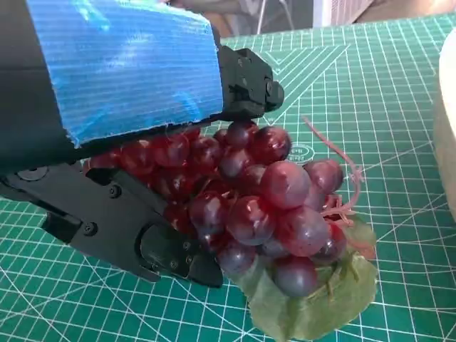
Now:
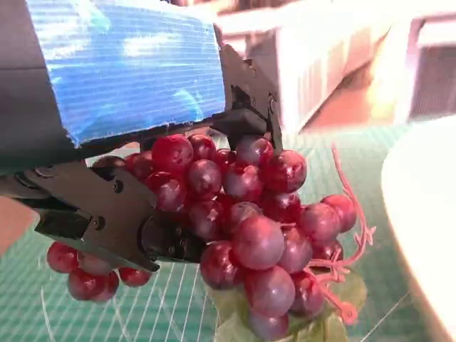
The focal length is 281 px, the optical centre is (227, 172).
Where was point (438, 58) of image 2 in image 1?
out of view
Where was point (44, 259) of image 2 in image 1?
hidden
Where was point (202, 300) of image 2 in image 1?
hidden
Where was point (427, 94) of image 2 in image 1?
out of view
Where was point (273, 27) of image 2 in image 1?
out of view
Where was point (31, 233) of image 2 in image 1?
hidden
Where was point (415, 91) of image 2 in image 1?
out of view
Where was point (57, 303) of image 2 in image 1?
hidden
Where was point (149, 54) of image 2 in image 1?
moved
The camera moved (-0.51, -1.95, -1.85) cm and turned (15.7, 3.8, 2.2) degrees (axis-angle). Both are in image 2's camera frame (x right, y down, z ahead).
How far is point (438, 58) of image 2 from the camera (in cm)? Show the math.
In image 1: out of view, so can't triangulate
Estimated depth ≈ 105.8 cm
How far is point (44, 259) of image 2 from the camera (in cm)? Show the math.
In image 1: hidden, so can't triangulate
Estimated depth ≈ 23.2 cm
